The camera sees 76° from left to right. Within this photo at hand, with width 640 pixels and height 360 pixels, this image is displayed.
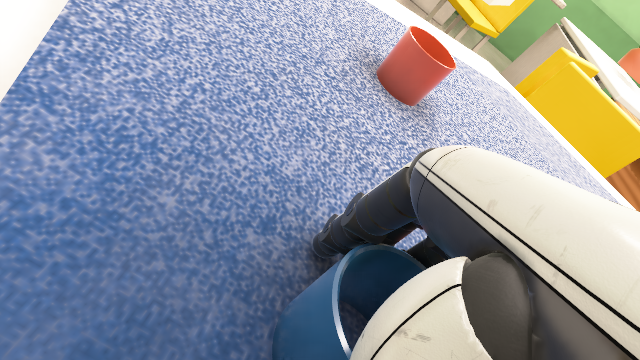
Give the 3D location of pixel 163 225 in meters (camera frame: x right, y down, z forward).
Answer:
(-0.090, 0.026, 0.234)

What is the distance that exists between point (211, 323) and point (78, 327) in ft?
0.20

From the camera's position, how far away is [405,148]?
45.2 cm

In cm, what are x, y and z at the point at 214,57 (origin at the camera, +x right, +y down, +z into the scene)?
(-9.2, -10.7, 35.7)

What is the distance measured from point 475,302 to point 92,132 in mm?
235

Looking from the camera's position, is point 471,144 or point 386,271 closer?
point 386,271

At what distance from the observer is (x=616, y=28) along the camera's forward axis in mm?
4490

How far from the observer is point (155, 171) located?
0.831 ft

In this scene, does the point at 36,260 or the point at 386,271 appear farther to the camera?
the point at 386,271

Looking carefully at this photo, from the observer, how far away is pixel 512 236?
99 mm

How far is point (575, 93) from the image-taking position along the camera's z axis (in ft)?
4.74

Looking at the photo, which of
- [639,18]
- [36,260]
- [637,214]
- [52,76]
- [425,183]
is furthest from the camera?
[639,18]

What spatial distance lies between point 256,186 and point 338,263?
0.11 meters

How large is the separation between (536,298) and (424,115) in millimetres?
470

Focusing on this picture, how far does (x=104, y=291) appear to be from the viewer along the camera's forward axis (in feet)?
0.65

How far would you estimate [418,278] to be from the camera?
10.9cm

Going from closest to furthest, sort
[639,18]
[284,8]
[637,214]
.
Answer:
[637,214] < [284,8] < [639,18]

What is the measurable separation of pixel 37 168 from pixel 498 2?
7.618 ft

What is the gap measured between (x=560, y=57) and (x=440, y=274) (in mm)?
1769

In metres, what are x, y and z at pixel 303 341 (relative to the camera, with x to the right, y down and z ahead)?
(-0.008, 0.079, 0.201)

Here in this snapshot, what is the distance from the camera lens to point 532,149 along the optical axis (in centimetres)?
70.5

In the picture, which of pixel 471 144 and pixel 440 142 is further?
pixel 471 144

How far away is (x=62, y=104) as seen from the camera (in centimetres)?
24.5
